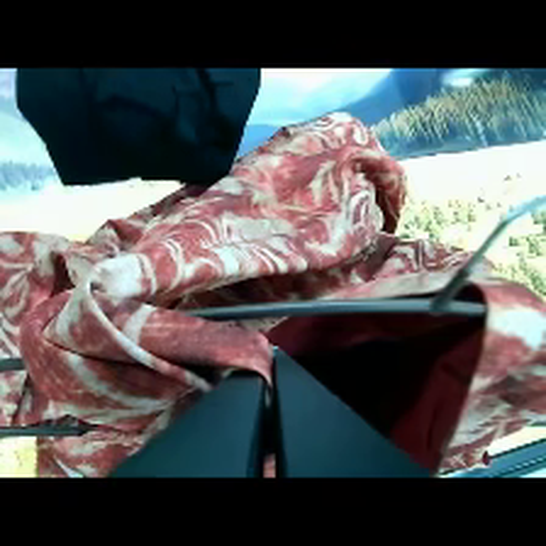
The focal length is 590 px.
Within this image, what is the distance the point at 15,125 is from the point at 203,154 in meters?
0.220

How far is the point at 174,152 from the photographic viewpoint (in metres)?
0.567

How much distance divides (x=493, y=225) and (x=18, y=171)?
1.771ft

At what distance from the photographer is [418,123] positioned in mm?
713

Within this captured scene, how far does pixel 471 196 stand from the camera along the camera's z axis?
0.696 meters

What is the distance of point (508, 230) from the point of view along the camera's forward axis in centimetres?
69.1

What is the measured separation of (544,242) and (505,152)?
0.122 metres

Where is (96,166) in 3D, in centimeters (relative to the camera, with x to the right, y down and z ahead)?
(-16.4, -11.9, 60.4)

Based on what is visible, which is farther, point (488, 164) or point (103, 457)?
point (488, 164)

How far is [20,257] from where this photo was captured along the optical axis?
1.846 feet

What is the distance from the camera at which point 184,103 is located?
55.3 cm

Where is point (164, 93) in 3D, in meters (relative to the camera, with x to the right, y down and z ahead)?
(-0.083, -0.174, 0.538)

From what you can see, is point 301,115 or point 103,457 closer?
point 103,457

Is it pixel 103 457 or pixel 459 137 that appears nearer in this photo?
pixel 103 457

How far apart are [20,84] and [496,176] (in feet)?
1.785

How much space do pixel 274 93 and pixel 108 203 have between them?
23.7 cm

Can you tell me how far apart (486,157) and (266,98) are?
277 mm

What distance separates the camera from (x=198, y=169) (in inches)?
23.10

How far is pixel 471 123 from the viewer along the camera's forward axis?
72.5cm

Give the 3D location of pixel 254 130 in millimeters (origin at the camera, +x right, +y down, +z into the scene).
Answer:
(0, -175, 675)

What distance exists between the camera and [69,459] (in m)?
0.494
